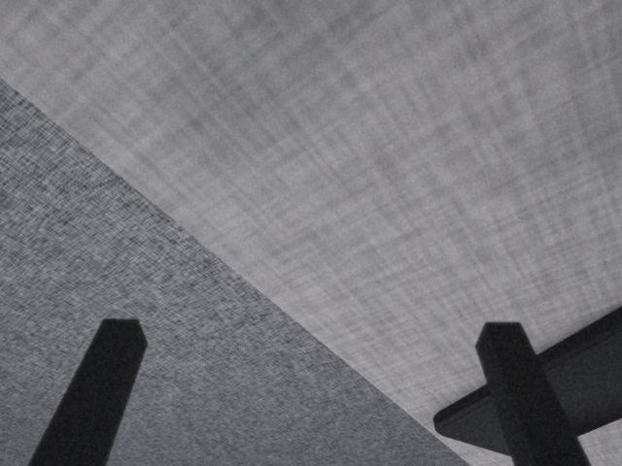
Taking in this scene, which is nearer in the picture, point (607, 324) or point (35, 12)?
point (35, 12)

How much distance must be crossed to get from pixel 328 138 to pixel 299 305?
0.073 meters

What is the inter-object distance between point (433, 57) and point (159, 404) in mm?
1750

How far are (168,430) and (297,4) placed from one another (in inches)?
76.78

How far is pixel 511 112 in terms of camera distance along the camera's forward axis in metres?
0.113

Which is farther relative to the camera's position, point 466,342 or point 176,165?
point 466,342

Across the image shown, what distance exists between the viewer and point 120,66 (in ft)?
0.345

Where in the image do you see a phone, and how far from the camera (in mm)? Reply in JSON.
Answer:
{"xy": [572, 378], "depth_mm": 186}

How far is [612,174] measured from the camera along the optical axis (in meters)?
0.126

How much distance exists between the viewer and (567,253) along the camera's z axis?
14.7 centimetres

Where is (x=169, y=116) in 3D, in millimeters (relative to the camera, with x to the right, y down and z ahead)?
(-37, -31, 114)

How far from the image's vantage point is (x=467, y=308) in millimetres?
167

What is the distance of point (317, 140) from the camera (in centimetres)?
11.9

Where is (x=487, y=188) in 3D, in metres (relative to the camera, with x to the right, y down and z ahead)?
(0.053, -0.013, 0.129)

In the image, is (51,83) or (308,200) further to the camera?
(308,200)

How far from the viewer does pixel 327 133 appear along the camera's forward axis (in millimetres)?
117

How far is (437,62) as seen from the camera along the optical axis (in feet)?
0.342

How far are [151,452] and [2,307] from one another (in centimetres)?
103.3
